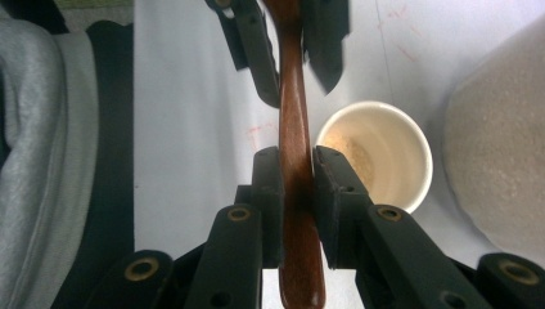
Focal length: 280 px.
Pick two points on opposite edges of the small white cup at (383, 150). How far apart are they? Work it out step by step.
True size ~ 6.1 cm
Edges: (342, 108), (426, 195)
Size in the image = sqrt((426 - 342)**2 + (195 - 108)**2) = 121 px
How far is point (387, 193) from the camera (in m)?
0.167
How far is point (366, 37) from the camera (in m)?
0.231
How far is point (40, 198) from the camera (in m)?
0.237
